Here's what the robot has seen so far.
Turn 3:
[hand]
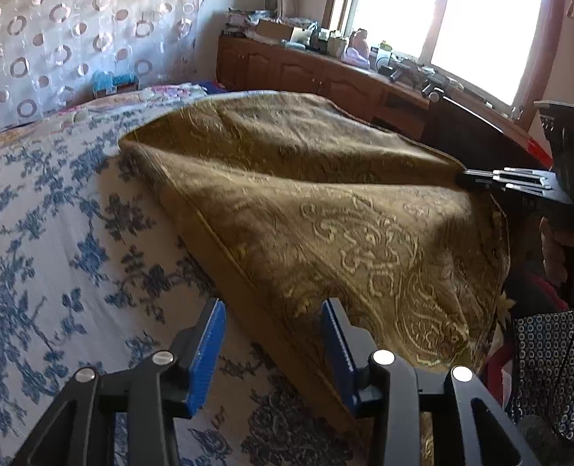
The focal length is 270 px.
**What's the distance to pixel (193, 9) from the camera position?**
1430 mm

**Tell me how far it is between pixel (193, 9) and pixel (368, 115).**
1543 mm

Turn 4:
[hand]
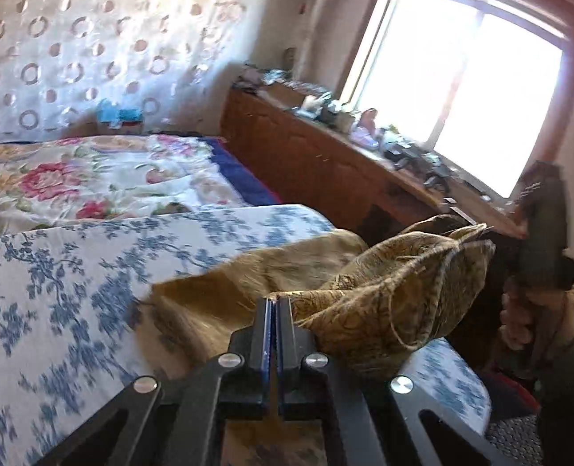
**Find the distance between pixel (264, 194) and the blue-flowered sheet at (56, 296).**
948 mm

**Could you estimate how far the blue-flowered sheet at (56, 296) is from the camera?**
190 mm

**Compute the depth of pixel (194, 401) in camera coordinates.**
58 mm

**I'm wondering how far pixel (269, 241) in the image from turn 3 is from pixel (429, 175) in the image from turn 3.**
201 mm

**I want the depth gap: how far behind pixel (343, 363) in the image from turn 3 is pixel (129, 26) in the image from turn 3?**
1165 mm

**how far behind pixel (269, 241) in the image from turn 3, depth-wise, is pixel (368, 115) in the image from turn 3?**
1090 mm

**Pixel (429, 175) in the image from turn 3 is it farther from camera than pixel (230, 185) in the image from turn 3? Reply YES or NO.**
YES

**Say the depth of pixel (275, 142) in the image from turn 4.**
1755 mm

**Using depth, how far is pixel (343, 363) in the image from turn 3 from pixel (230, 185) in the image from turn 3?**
141 mm

